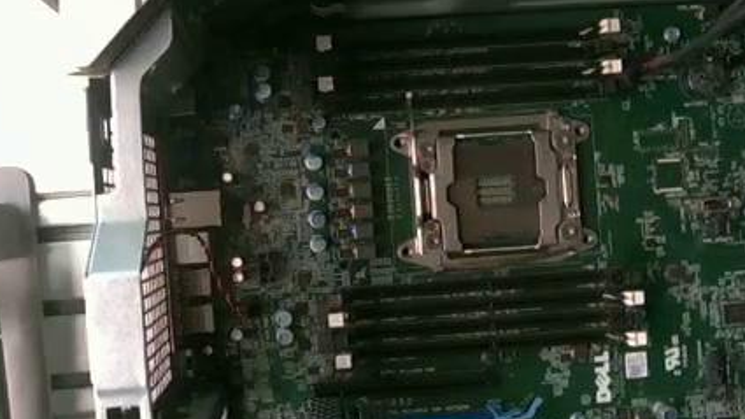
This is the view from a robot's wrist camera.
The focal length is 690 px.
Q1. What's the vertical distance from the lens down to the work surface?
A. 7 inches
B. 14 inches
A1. B

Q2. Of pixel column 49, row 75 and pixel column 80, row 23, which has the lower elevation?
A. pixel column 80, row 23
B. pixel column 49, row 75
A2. B

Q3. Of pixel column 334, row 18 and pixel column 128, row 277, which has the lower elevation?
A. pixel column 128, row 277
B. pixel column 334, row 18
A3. B

